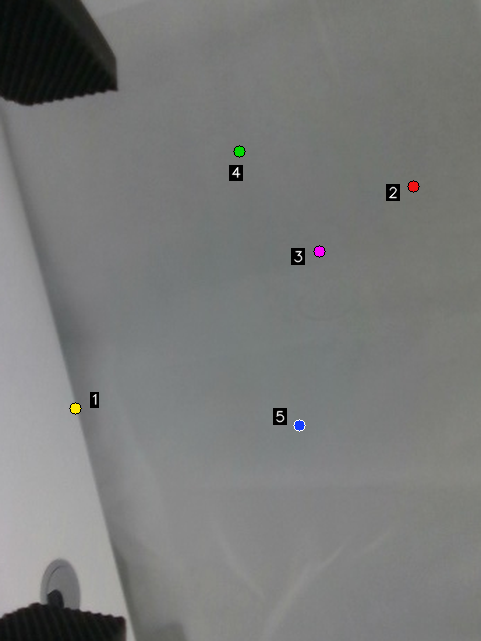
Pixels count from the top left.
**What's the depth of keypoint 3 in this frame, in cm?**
57.0 cm

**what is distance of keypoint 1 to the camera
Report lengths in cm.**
61.4 cm

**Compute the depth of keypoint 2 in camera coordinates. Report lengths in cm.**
54.6 cm

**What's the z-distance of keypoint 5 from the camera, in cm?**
60.2 cm

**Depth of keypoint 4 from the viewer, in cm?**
57.3 cm

